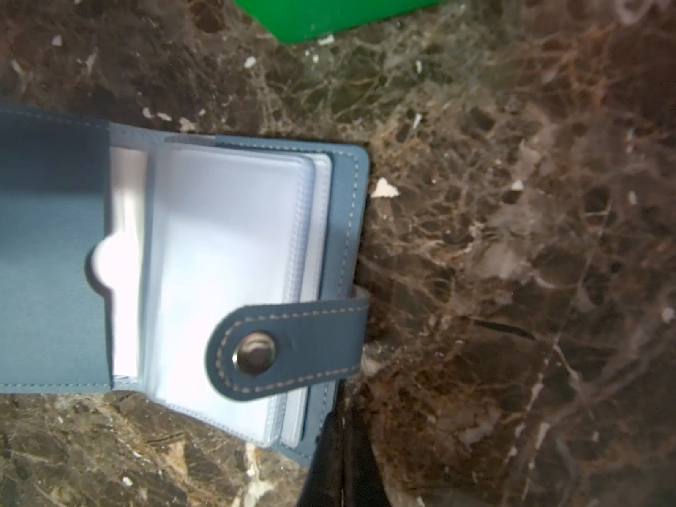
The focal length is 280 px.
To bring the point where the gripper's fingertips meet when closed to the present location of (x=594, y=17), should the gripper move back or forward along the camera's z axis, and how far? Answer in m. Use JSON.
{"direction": "back", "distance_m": 0.017}

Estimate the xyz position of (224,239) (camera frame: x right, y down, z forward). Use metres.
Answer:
(-0.037, -0.004, 0.093)

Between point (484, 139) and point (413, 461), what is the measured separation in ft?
0.333

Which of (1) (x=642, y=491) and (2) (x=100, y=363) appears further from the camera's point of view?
(2) (x=100, y=363)

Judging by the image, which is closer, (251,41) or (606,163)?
(606,163)

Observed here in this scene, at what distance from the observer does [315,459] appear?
0.230 feet

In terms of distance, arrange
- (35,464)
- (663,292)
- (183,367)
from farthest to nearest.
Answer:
(35,464)
(183,367)
(663,292)

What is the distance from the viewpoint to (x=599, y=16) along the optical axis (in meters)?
0.077

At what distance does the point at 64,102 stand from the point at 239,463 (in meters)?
0.169

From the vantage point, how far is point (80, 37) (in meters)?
0.127

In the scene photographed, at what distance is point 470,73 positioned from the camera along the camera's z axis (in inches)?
3.38

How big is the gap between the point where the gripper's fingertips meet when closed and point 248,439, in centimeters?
3.5

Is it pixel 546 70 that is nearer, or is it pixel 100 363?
pixel 546 70

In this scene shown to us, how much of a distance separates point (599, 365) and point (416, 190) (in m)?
0.072

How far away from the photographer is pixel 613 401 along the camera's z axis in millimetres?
81

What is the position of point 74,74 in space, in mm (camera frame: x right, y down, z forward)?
(-117, -74, 129)

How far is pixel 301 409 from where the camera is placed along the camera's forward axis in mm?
96

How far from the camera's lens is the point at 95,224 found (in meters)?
0.099

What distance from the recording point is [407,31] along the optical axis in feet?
0.295

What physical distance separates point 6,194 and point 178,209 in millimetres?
53

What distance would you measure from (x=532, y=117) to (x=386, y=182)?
0.146 feet

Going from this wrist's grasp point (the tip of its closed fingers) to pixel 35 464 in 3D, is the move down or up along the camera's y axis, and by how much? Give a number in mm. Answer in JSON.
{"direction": "down", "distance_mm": 55}

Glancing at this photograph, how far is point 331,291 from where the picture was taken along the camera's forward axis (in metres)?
0.093

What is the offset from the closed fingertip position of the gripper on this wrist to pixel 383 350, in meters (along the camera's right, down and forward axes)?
(0.015, -0.022, 0.004)

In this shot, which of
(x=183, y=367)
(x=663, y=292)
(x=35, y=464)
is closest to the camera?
(x=663, y=292)

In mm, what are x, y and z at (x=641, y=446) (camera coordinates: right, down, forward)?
(87, 52, 80)

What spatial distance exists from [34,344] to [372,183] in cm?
13.2
